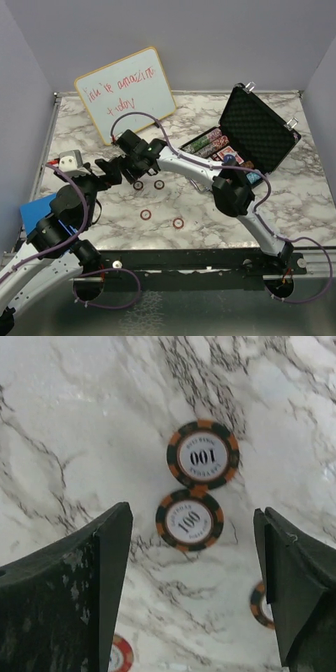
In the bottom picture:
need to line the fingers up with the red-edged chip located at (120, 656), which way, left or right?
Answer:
left
